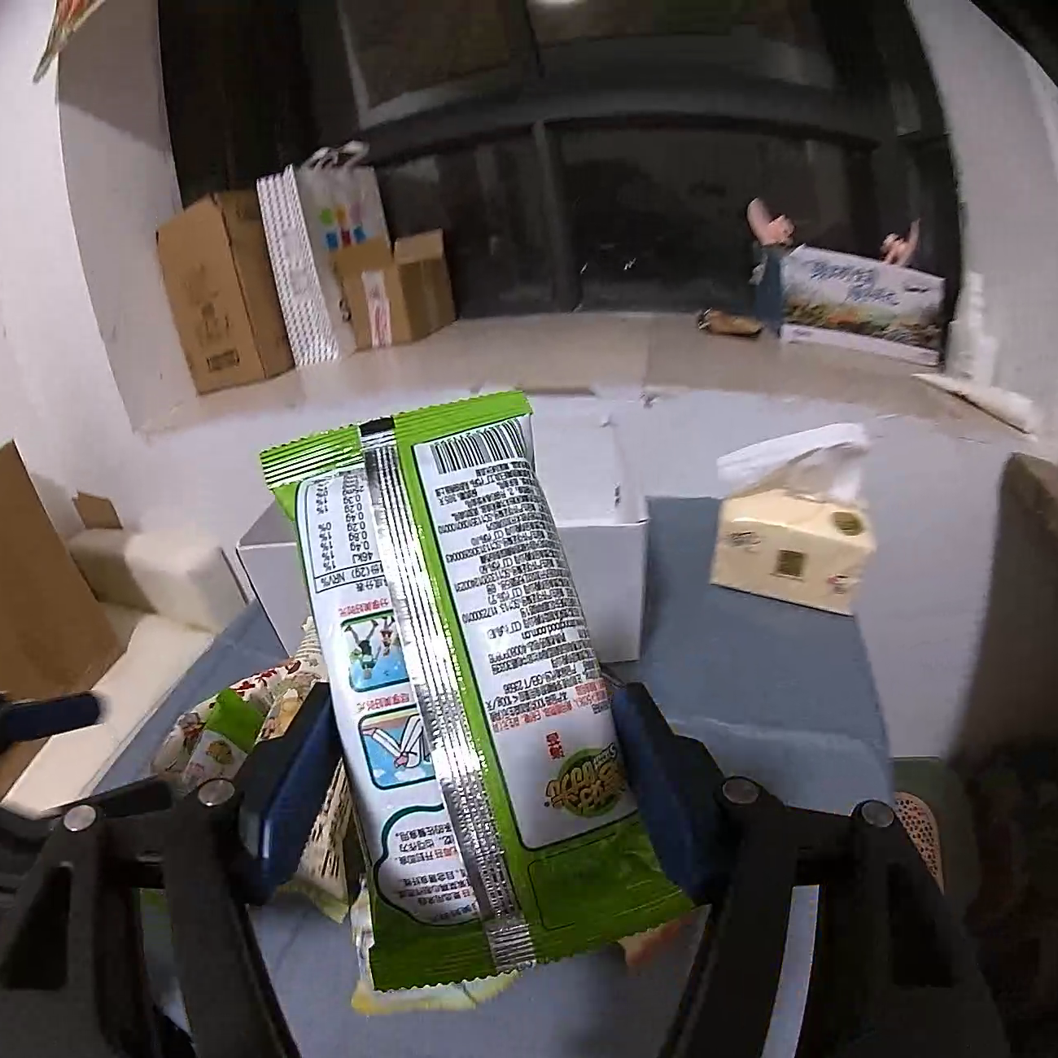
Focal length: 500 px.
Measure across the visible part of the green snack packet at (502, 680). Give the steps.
Actual span ≈ 5.9 cm
Edges: (338, 720), (595, 658)
Span in the image = √((595 − 338)² + (720 − 658)²) = 264 px
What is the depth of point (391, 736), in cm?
10.4
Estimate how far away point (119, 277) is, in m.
0.670
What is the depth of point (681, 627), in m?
0.367
